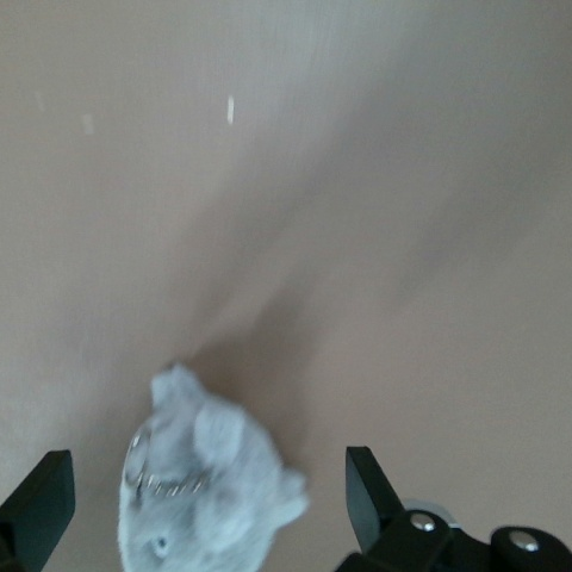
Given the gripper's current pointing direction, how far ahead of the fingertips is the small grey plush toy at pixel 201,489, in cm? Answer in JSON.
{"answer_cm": 3.8}
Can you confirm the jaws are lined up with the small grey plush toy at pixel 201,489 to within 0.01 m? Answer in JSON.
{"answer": false}
